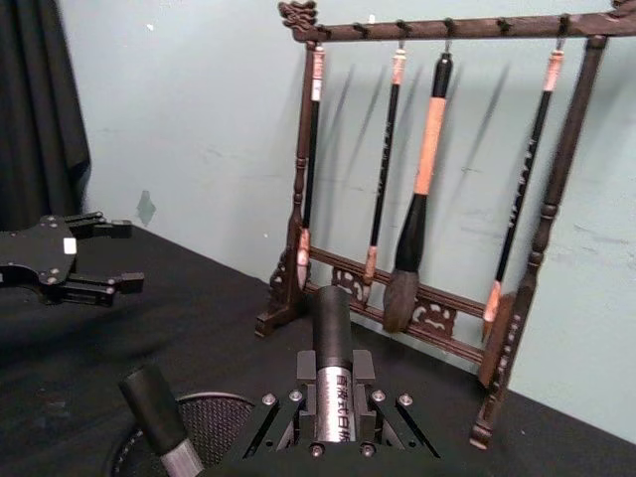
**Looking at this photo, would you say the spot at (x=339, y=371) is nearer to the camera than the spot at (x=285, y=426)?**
no

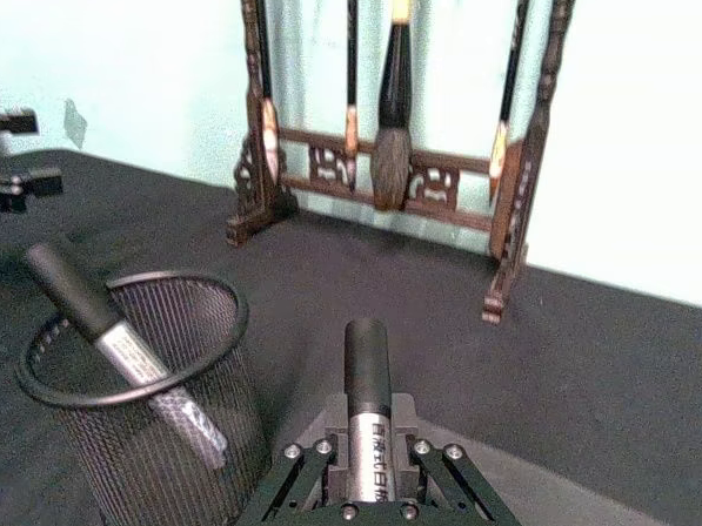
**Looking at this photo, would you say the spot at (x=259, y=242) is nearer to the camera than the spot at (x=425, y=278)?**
no

